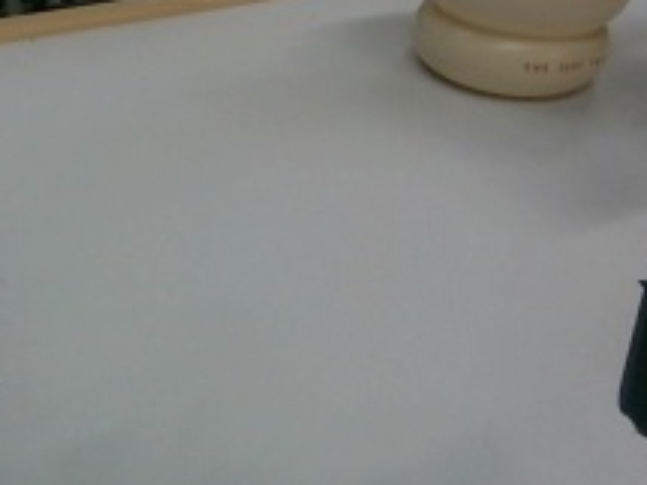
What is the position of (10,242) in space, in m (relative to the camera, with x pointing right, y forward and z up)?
(-0.117, 0.231, 0.000)

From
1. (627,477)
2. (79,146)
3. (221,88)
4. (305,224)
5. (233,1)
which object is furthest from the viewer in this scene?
(233,1)

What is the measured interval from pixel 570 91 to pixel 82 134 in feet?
0.841

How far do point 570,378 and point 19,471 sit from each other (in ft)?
0.536

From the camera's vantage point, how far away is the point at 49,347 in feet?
0.641

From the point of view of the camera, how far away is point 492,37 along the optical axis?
0.341m

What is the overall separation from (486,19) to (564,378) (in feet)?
0.643

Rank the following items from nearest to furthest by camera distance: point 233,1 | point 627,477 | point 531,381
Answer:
point 627,477
point 531,381
point 233,1

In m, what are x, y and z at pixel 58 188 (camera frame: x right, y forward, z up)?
(-0.110, 0.261, 0.023)

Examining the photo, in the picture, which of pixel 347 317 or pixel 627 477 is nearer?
pixel 627 477

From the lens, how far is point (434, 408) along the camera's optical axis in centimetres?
19.5

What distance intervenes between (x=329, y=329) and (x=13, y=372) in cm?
10.0

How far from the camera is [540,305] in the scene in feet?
0.768

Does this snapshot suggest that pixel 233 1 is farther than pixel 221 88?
Yes

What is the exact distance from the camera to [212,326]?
8.25 inches

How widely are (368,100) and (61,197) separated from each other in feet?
0.542

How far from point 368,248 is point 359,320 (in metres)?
0.038

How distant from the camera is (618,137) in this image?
33.5cm

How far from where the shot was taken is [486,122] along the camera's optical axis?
13.27 inches

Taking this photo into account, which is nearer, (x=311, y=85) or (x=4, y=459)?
(x=4, y=459)

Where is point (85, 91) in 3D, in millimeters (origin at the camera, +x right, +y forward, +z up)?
(-123, 328, 78)

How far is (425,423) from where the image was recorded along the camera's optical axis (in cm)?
19.0

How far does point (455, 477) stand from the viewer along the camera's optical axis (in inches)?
6.99
